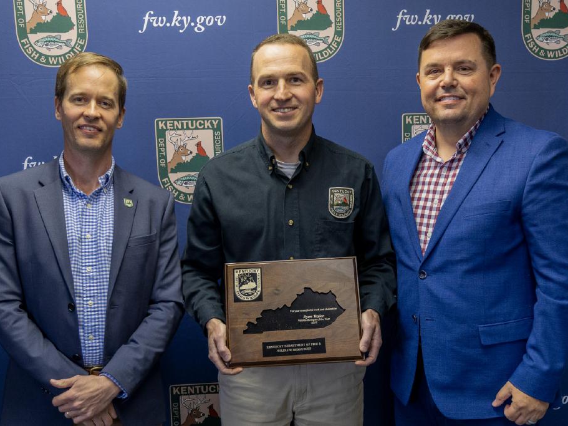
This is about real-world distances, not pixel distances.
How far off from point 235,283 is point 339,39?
4.11 ft

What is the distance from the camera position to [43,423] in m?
1.69

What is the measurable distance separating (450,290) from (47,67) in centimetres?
187

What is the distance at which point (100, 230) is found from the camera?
1718 millimetres

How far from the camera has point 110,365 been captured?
5.32 feet

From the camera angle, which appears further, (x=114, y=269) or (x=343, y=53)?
(x=343, y=53)

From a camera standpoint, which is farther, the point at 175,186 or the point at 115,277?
the point at 175,186

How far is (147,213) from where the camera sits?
1781 millimetres

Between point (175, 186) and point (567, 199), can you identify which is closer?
point (567, 199)

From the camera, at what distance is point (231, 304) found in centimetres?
159

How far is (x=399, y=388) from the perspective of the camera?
177cm

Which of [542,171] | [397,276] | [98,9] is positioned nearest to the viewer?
[542,171]

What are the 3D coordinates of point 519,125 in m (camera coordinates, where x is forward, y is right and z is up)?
(1.64, 0.77, 0.29)

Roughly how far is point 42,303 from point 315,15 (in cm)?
160

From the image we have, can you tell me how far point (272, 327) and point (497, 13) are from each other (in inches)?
69.2

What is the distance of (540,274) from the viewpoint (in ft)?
5.02

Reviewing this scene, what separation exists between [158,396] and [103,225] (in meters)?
0.63

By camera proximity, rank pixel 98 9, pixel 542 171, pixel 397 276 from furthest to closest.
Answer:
1. pixel 98 9
2. pixel 397 276
3. pixel 542 171

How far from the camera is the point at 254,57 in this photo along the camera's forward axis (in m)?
1.77

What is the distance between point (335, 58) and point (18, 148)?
1.45m

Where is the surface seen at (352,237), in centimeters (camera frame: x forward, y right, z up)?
(182, 25, -9)

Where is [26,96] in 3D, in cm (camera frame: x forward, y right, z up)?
(219, -111, 50)

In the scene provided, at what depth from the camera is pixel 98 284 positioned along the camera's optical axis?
1694mm
